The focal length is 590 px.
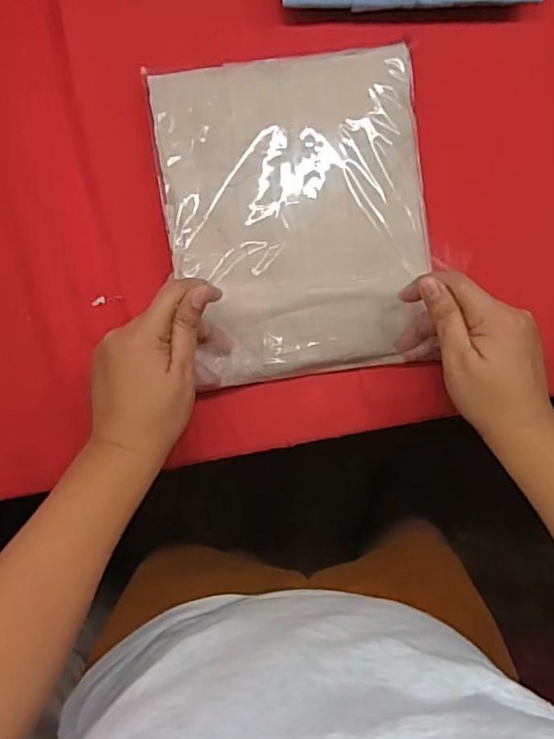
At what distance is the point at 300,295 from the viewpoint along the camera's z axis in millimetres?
478

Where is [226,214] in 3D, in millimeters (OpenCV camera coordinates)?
(-41, -123, 473)

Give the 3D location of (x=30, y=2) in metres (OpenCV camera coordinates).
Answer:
(-0.200, -0.297, 0.483)

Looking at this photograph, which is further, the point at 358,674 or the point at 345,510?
the point at 345,510

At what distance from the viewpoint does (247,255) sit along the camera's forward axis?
18.65 inches

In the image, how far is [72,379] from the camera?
49.6 centimetres

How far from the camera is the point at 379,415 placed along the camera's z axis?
1.654ft

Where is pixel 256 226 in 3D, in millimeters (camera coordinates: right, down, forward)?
(-16, -114, 470)

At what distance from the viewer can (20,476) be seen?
49.9 centimetres

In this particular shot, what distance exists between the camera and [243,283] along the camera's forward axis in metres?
0.478

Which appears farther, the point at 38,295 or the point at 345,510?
the point at 345,510

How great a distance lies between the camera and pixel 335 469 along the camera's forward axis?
1303mm

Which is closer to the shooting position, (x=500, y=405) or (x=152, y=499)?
(x=500, y=405)

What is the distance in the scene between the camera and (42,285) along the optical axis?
1.606 ft

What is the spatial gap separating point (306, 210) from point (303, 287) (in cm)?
6.0

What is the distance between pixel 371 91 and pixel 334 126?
4.0 centimetres

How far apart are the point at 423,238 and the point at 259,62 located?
191 mm

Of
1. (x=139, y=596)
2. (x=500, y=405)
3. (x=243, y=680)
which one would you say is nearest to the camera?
(x=243, y=680)

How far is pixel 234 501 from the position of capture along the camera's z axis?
49.39 inches

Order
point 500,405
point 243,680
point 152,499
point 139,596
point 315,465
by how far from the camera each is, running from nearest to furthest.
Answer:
point 243,680, point 500,405, point 139,596, point 152,499, point 315,465

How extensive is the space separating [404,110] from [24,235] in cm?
32.4

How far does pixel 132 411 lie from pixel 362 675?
0.215 m

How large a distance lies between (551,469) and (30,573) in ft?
1.110
